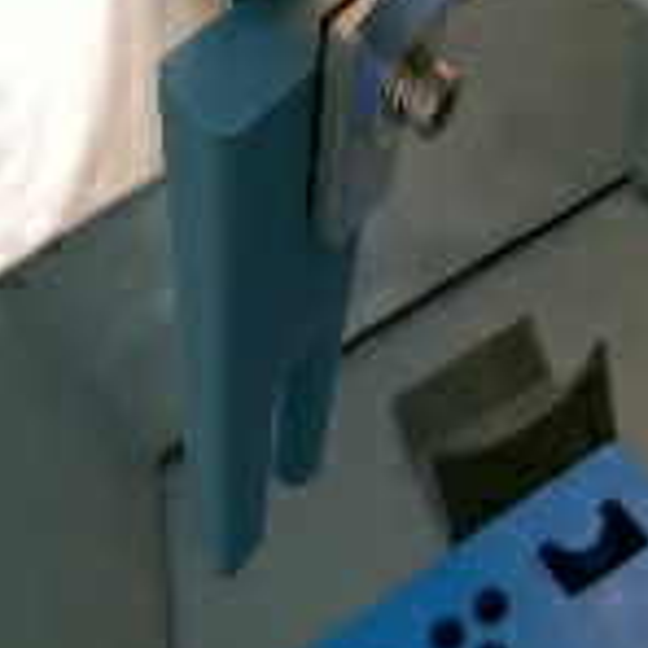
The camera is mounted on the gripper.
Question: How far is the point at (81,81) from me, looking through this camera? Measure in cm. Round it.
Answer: Approx. 71 cm

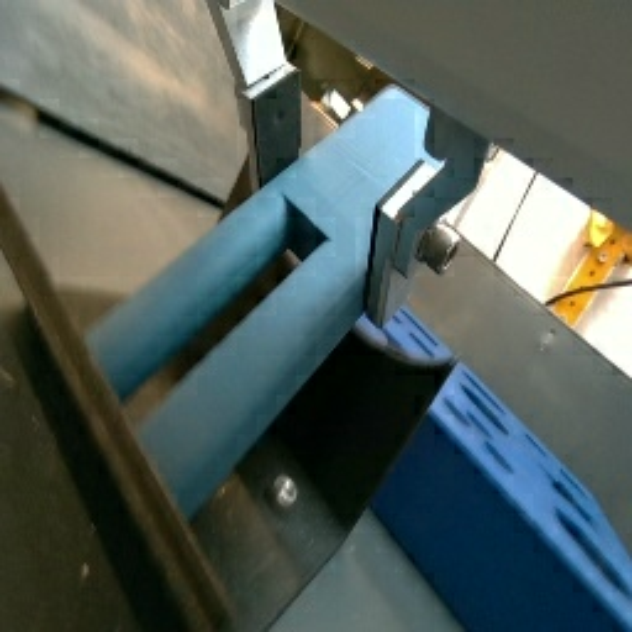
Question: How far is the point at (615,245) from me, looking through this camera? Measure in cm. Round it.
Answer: Approx. 52 cm

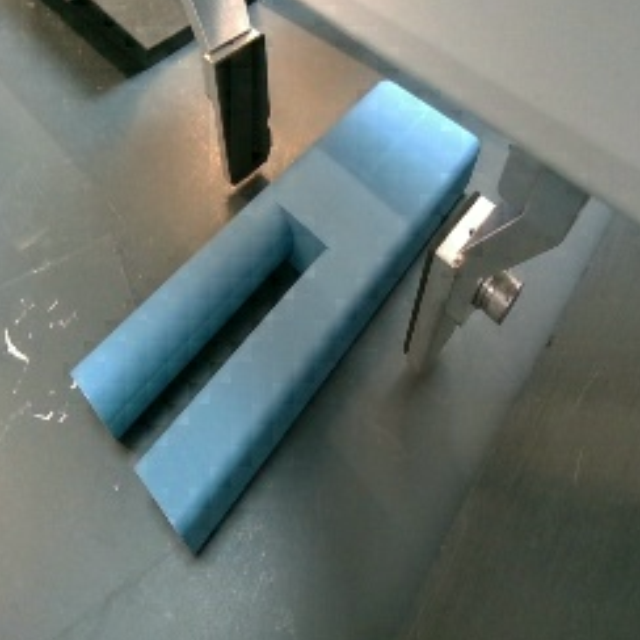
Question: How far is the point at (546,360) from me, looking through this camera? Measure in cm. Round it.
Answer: Approx. 13 cm

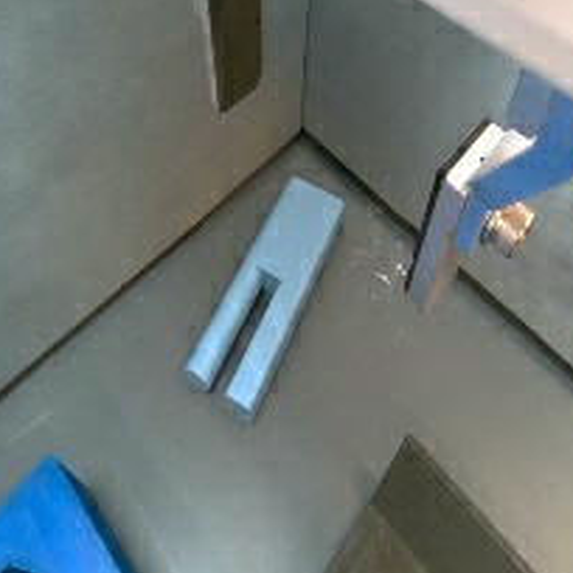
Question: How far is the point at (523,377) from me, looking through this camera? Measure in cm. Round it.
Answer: Approx. 31 cm

